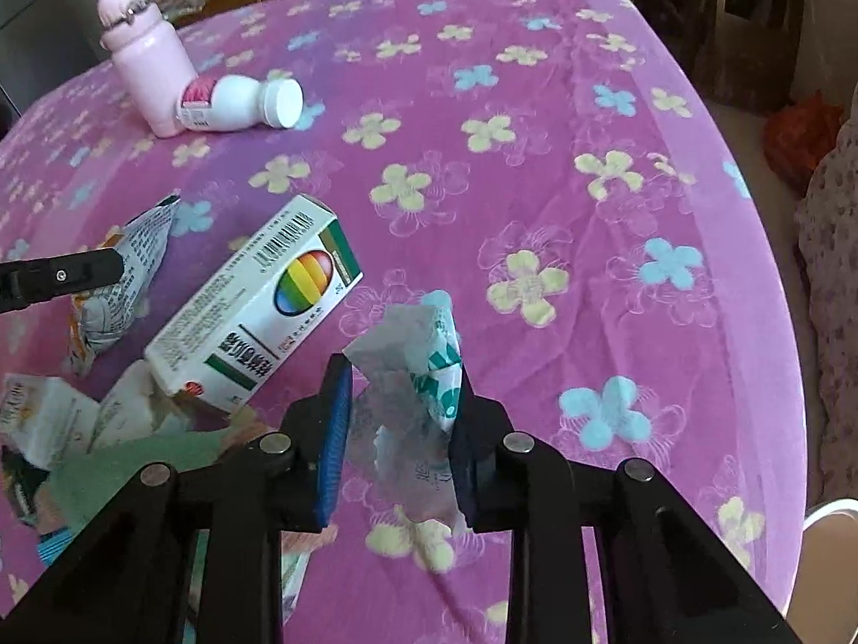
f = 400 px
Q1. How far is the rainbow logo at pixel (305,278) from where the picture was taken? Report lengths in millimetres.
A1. 172 mm

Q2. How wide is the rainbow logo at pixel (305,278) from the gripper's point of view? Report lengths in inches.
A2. 1.3 in

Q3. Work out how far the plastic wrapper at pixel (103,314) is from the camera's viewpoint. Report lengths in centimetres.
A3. 19.2 cm

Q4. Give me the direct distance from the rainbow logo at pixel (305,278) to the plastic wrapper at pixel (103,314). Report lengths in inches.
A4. 5.3 in

